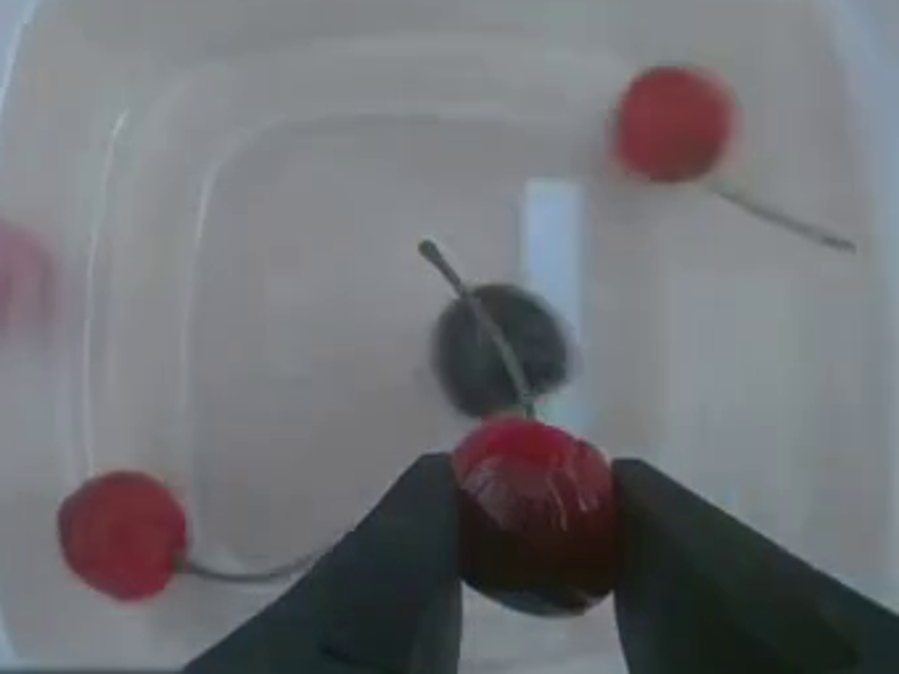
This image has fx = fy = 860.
1. From where the camera stands, is the red cherry @ x=535, y=482 or the red berry @ x=117, y=516 closer?
A: the red berry
B: the red cherry
B
2. How wide is the red berry @ x=117, y=516 where the fingers would close on it?
A: 0.010 m
B: 0.043 m
C: 0.021 m
C
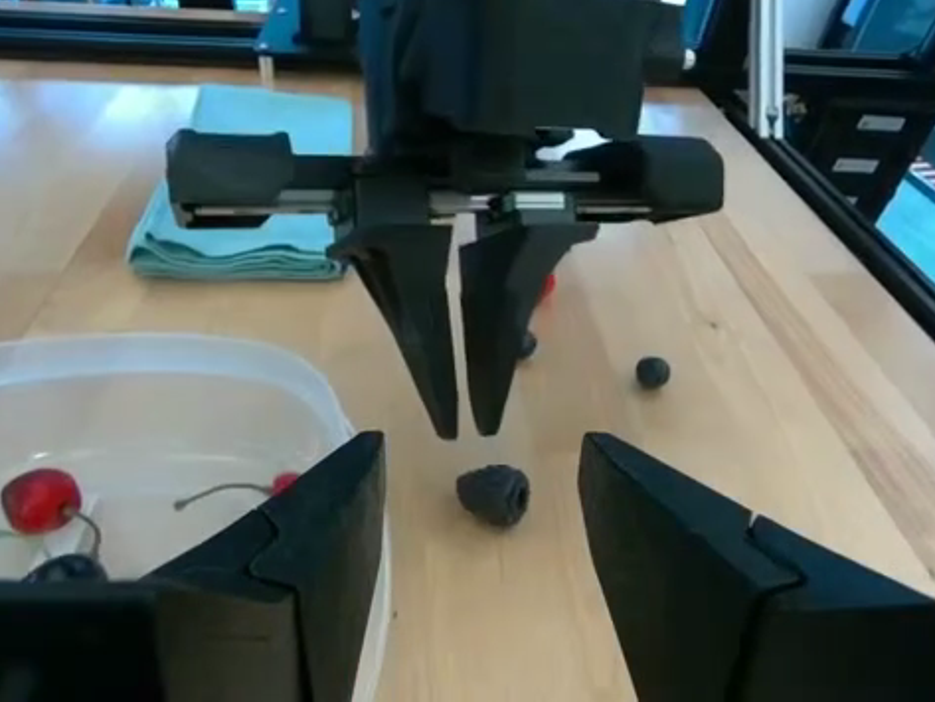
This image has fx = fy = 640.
3. How wide is the dark berry @ x=491, y=485 where the fingers would close on it?
A: 0.053 m
B: 0.026 m
C: 0.108 m
D: 0.013 m
B
